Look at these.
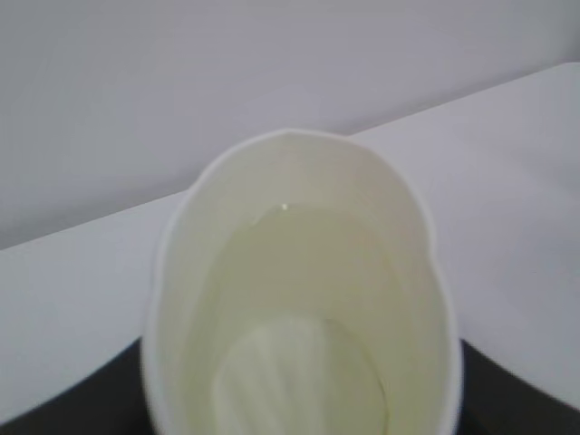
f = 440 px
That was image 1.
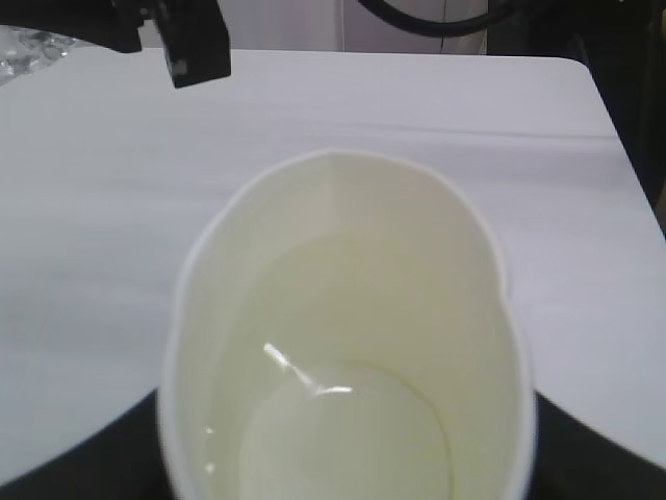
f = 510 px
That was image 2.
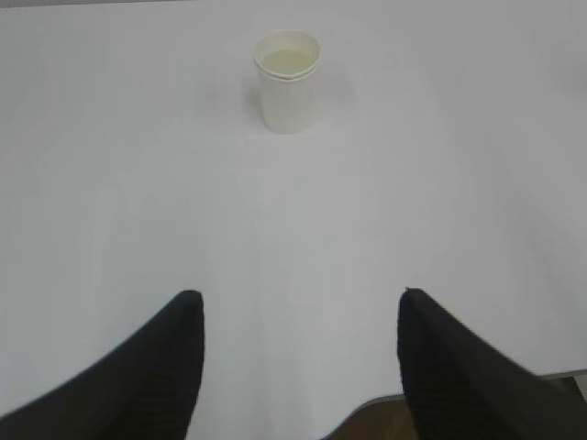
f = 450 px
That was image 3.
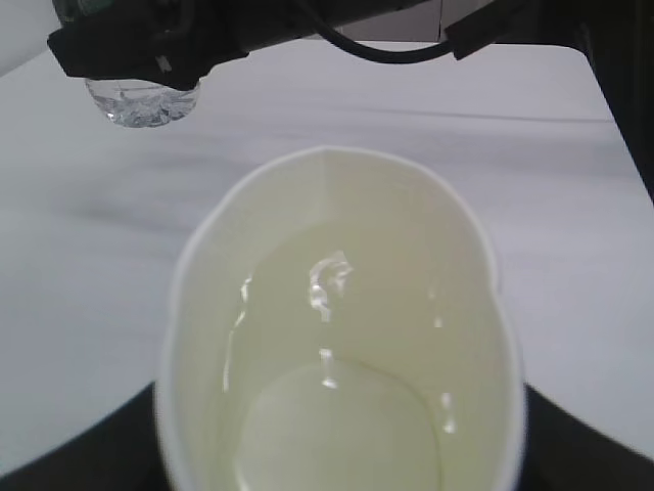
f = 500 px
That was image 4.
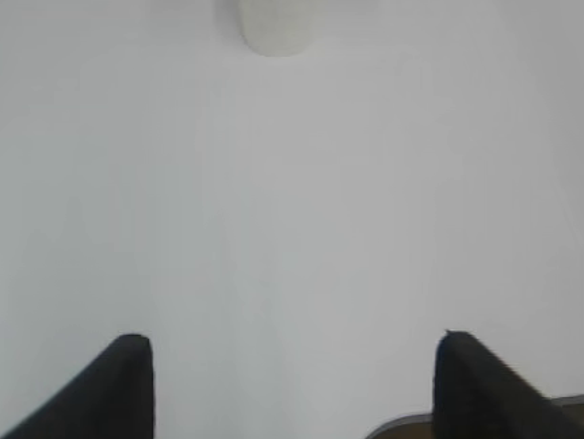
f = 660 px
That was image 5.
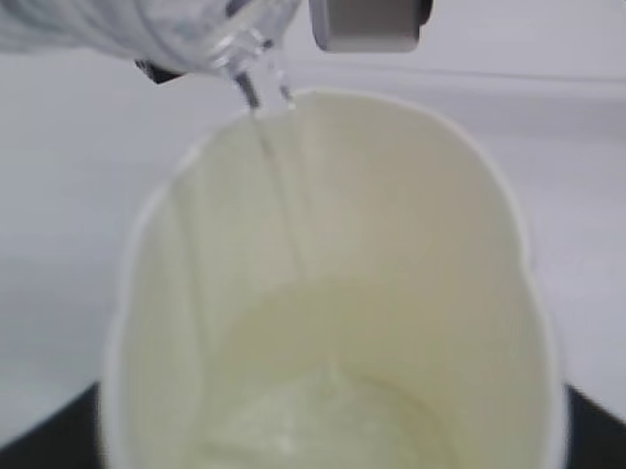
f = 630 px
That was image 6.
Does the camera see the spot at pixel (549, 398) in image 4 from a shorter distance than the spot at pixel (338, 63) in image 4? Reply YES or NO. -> YES
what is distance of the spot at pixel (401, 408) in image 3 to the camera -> 0.333 meters
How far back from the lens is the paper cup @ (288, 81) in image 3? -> 0.425 meters
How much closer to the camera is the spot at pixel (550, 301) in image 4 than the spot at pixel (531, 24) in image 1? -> 0.299 meters
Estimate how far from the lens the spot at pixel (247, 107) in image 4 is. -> 0.423 meters
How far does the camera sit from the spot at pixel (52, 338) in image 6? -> 0.249 meters
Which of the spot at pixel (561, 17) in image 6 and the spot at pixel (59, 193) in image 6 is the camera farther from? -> the spot at pixel (561, 17) in image 6
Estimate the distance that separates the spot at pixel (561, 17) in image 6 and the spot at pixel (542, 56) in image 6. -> 0.068 meters
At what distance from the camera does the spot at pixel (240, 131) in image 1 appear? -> 0.414 meters
